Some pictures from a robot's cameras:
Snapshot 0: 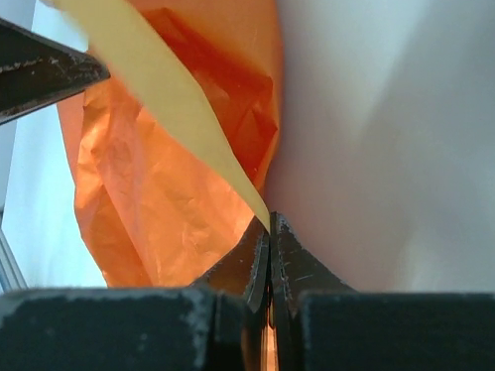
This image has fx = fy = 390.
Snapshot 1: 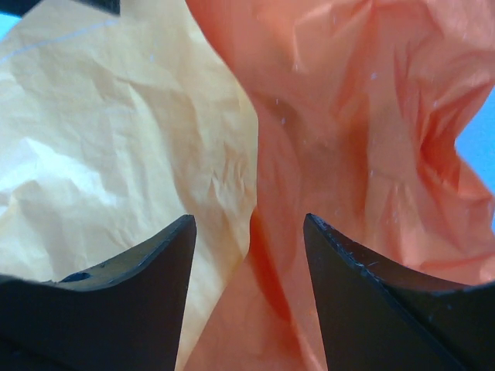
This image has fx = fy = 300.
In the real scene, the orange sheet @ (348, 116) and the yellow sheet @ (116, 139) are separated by 8 inches, point to point.
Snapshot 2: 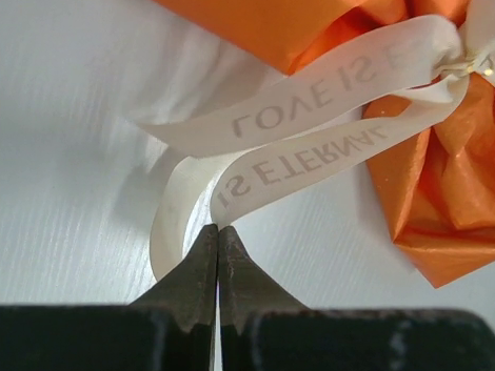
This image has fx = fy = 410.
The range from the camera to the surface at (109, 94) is 6 inches.
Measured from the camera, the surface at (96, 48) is 6 inches away.
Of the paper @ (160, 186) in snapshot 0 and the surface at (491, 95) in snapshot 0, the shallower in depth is the surface at (491, 95) in snapshot 0.
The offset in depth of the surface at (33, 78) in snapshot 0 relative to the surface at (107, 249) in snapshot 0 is -2 inches.
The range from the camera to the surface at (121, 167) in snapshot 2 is 7 inches.
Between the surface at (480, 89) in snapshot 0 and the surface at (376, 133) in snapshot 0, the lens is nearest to the surface at (480, 89) in snapshot 0.
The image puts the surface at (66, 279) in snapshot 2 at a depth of 7 inches.
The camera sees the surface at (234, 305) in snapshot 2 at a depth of 3 inches.
